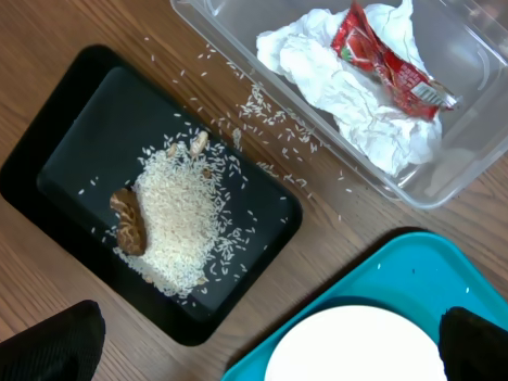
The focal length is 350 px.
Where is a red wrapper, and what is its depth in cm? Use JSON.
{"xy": [420, 96], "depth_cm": 29.9}
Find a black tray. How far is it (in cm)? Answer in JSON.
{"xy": [106, 117], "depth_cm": 37.5}
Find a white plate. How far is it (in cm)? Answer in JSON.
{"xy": [357, 348], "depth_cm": 36.1}
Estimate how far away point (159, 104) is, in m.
0.368
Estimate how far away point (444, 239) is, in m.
0.337
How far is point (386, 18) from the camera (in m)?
0.311
